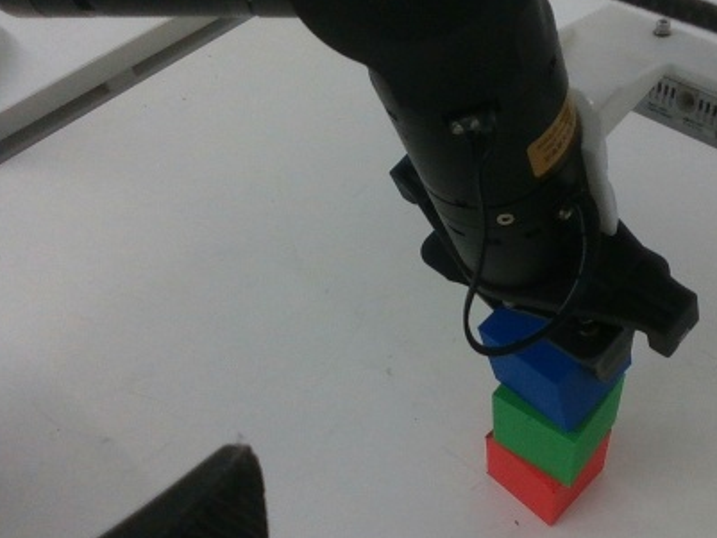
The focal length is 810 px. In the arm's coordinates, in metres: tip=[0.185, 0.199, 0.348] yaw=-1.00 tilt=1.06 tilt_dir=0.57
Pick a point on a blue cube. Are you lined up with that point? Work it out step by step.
Blue cube: at (542, 374)
Going straight down, the gripper lands: below the picture
Error right in the picture ≈ 0.025 m
Error up in the picture ≈ 0.149 m
Picture right, in the arm's axes = (cos(yaw), sin(yaw)) = (cos(-1.00), sin(-1.00)) = (0.540, -0.841)
Picture up, in the arm's axes = (-sin(yaw), cos(yaw)) = (0.841, 0.540)
Move = error right * picture right + error up * picture up = 0.025 * (0.540, -0.841) + 0.149 * (0.841, 0.540) = (0.139, 0.059) m
Target = tip + move = (0.185, 0.199) + (0.139, 0.059) = (0.324, 0.258) m
Distance to move = sqrt(0.139^2 + 0.059^2) = 0.151 m
Lined up (within 0.02 m)? 0.151 >= 0.02, so no
